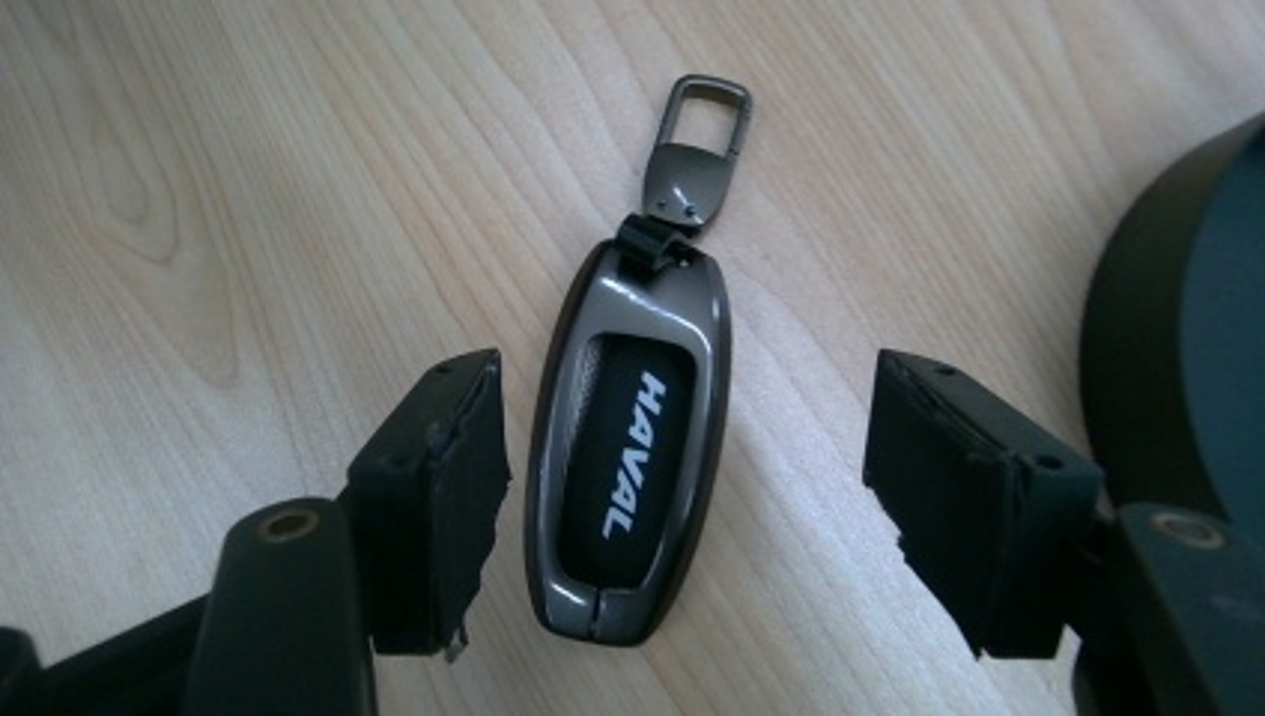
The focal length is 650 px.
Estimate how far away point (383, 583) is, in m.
0.069
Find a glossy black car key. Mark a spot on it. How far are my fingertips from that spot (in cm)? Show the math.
Where the fingertips would meet: at (682, 395), depth ≈ 11.2 cm
Glossy black car key: at (633, 383), depth ≈ 14.1 cm
Ahead = object depth - fingertip depth = 14.1 - 11.2 = 2.9 cm
Right of the fingertips ≈ -0.8 cm
Down from the fingertips ≈ -0.1 cm
Total distance = √(ahead² + right² + down²) = √(2.9² + (-0.8)² + (-0.1)²) = 3.0 cm
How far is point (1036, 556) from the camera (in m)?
0.068
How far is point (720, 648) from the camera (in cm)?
14.8
